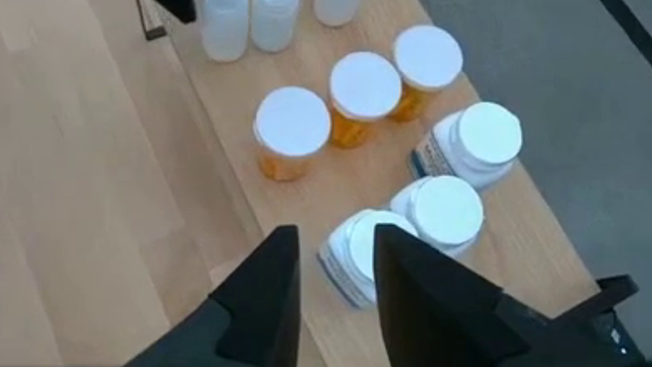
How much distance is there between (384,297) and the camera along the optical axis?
10.1 centimetres

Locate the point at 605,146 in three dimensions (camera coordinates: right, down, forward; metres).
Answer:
(0.755, -0.101, 1.531)

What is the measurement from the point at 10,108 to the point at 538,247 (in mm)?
484

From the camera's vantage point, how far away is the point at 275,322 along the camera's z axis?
0.219 feet

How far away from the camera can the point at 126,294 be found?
1.570 feet

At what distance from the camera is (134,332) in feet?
1.544

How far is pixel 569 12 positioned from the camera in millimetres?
1648

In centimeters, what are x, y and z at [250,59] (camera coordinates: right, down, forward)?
(-5.7, -9.3, 40.5)

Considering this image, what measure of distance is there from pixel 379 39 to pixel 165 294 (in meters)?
0.287

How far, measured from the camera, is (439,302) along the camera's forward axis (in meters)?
0.076

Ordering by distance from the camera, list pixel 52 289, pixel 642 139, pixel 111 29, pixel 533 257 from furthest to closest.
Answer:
pixel 642 139 > pixel 111 29 > pixel 52 289 > pixel 533 257

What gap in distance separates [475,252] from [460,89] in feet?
0.407

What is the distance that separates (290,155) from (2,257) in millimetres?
317

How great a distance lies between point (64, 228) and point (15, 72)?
0.171m

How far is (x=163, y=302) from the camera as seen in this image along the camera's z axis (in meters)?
0.482

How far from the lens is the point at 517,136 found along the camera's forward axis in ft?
1.069

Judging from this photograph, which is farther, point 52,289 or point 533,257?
point 52,289

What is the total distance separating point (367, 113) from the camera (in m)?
0.333

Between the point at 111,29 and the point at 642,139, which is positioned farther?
the point at 642,139

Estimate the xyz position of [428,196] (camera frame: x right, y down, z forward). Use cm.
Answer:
(5.5, 0.7, 30.7)

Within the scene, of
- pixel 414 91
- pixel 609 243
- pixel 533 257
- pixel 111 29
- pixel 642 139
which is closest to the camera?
pixel 414 91

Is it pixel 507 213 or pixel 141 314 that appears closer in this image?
pixel 507 213

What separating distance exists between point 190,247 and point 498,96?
1225 mm
